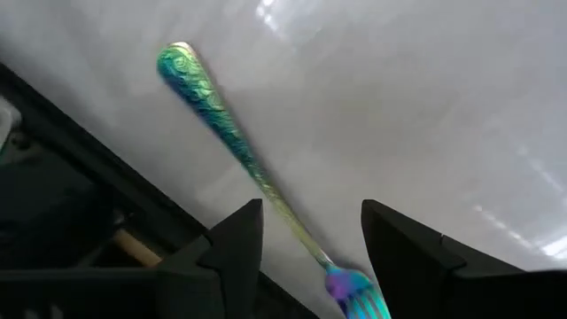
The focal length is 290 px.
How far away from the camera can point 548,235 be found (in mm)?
161

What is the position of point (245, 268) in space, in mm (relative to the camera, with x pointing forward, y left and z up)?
(77, 11, -29)

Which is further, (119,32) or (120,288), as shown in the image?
(119,32)

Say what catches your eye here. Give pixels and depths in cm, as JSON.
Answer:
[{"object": "teal fork", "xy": [232, 145], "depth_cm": 15.6}]

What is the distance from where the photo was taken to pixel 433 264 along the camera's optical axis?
0.06 m

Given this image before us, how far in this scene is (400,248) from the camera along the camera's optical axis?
0.08 m

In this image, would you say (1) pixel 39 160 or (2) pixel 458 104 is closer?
(1) pixel 39 160

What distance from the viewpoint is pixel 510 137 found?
147 millimetres

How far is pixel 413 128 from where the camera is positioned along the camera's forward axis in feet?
0.49

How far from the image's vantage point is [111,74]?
15.0cm

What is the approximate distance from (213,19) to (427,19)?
0.10 metres

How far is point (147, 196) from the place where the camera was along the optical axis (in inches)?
6.19

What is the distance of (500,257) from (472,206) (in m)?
0.04

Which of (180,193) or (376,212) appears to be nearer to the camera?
(376,212)

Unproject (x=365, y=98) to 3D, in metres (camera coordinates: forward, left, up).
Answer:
(0.146, -0.041, 0.032)

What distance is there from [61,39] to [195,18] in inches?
2.82

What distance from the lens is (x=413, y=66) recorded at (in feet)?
0.46

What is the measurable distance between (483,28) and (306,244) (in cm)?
14.4
